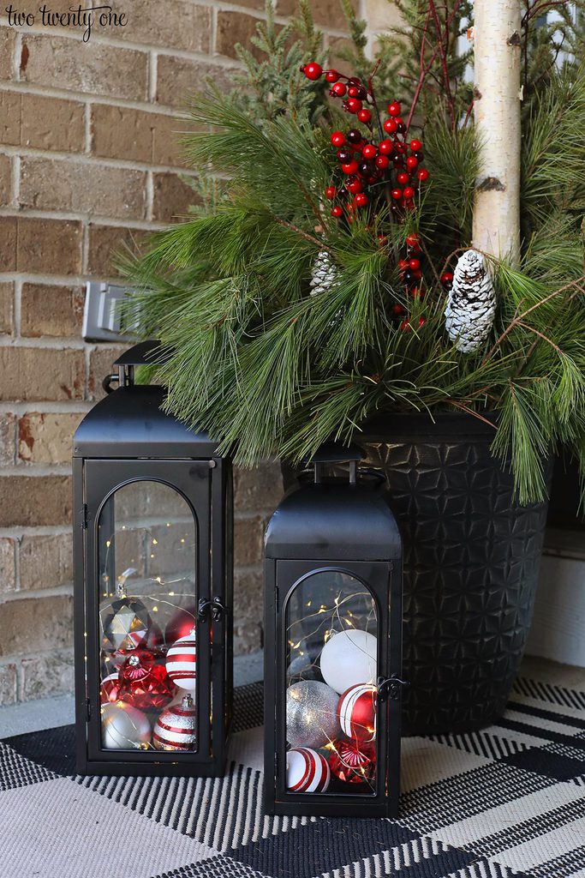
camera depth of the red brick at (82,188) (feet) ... 5.5
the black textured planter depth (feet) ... 4.9
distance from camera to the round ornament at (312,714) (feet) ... 4.4
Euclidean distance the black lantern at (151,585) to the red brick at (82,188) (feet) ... 1.9
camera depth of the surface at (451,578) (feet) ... 4.9
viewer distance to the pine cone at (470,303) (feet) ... 4.7
